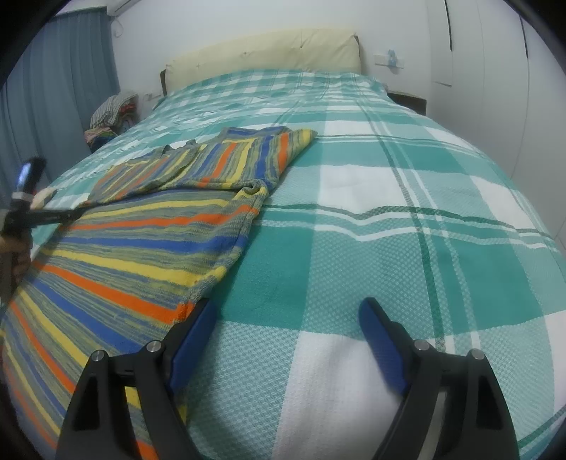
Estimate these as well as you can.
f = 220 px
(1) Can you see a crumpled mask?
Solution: No.
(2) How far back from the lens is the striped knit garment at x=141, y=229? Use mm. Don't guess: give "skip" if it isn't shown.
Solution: 169
